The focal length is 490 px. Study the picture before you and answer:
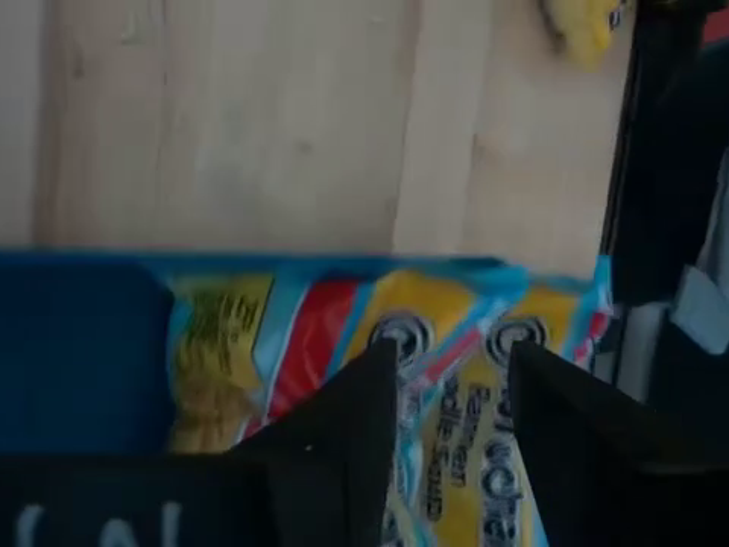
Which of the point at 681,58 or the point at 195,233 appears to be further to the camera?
the point at 681,58

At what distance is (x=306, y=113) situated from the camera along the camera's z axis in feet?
0.66

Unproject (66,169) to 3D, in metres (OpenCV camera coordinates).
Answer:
(-0.090, -0.032, 0.159)

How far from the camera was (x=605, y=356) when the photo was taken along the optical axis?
0.36 metres

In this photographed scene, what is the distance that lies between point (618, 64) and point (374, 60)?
21.6cm

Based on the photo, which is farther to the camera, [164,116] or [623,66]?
[623,66]

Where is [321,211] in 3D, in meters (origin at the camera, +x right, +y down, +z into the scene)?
(-0.018, -0.026, 0.211)

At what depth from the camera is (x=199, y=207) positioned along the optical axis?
0.601 ft

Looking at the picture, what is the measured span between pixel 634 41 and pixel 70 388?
393 mm

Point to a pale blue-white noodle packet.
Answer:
(429, 350)

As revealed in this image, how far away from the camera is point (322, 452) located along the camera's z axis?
0.06 metres

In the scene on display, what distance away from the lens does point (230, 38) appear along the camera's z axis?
18.1 centimetres

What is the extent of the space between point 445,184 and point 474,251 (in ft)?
0.14

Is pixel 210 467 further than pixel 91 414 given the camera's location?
No

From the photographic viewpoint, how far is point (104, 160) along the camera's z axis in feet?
0.54

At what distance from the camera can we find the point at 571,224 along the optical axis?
12.67 inches

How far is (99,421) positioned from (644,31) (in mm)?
402

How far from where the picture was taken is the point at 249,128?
0.620 ft
